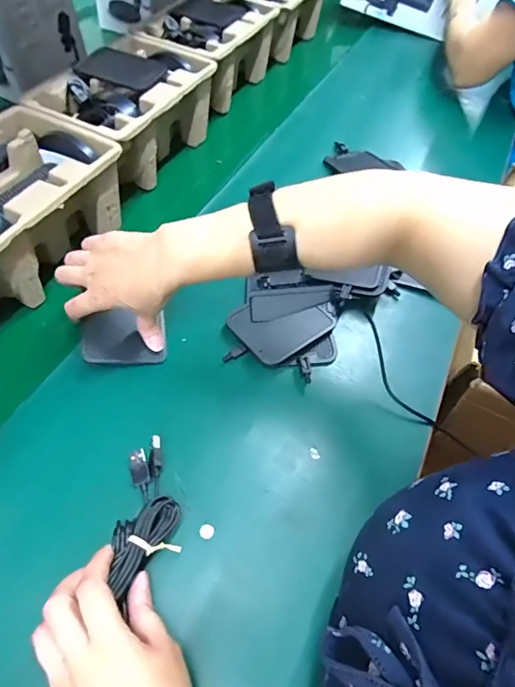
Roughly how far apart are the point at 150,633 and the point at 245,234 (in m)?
0.282

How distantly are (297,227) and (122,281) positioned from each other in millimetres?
156

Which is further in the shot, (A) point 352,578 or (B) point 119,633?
(B) point 119,633

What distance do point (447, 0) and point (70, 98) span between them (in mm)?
813

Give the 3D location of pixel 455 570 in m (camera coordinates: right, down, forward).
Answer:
(0.087, 0.099, 0.196)

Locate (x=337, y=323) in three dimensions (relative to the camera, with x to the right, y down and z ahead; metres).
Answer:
(0.089, -0.022, 0.493)

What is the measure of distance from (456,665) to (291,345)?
31.5 cm

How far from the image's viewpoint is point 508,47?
0.726 metres

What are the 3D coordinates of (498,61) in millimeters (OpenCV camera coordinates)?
(408, -476, 757)

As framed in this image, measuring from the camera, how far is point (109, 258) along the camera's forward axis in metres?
0.392

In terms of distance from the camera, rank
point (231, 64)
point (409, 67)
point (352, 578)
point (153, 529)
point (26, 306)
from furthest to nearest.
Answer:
point (409, 67) → point (231, 64) → point (26, 306) → point (153, 529) → point (352, 578)

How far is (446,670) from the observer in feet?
0.579

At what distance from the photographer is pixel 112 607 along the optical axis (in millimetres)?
276

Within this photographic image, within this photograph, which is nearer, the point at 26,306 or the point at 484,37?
the point at 26,306

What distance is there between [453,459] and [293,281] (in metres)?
0.234

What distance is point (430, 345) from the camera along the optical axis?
49.2 centimetres

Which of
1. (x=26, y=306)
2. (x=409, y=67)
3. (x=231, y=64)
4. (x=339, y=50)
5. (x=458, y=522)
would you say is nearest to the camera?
(x=458, y=522)

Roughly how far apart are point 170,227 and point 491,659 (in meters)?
0.331

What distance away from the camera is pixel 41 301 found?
0.481 m

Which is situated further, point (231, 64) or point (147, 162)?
point (231, 64)

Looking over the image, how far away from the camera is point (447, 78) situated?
84.1 cm

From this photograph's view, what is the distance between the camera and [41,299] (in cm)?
48.0

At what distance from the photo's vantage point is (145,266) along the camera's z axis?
1.213 feet
